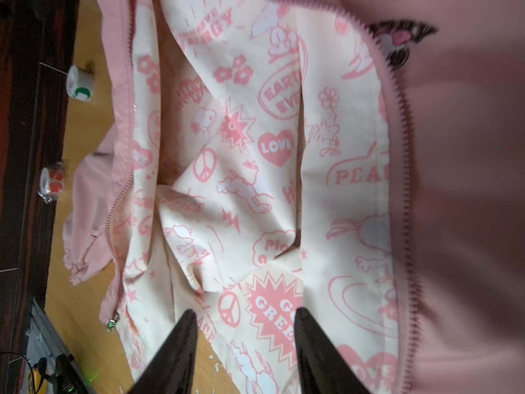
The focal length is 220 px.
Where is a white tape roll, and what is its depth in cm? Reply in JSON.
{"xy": [79, 83], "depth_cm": 40.4}
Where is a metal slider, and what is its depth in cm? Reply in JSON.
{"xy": [113, 322], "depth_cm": 33.2}
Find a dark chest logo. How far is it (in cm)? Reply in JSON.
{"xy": [399, 37], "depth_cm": 14.6}
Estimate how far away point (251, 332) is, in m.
0.196
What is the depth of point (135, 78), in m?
0.205
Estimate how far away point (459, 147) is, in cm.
12.6
